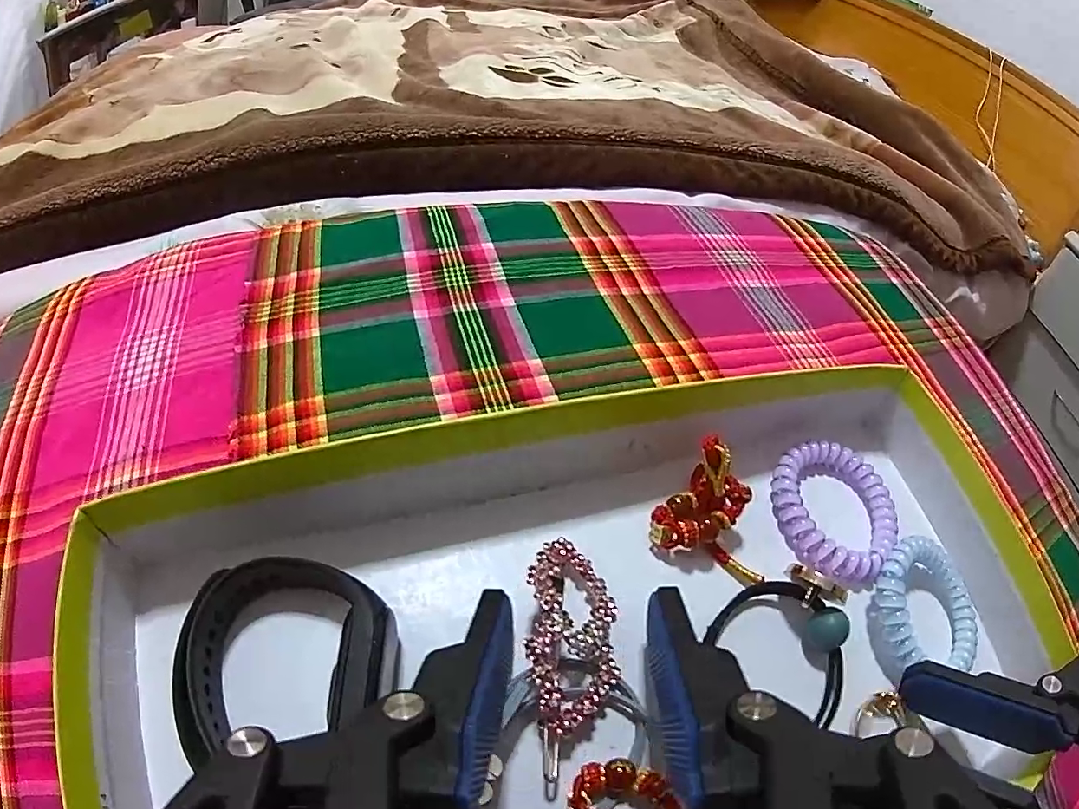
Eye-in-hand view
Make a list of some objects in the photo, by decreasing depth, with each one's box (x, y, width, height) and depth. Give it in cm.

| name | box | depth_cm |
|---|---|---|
| purple spiral hair tie | [771, 441, 128, 148] | 15.1 |
| red beaded bracelet | [649, 434, 113, 150] | 14.9 |
| light blue spiral hair tie | [873, 536, 105, 141] | 13.5 |
| black hair tie | [703, 581, 146, 148] | 13.3 |
| black fitness band | [702, 581, 141, 148] | 12.9 |
| pink rhinestone hair clip | [525, 538, 95, 261] | 12.2 |
| black fitness band | [172, 558, 226, 213] | 10.0 |

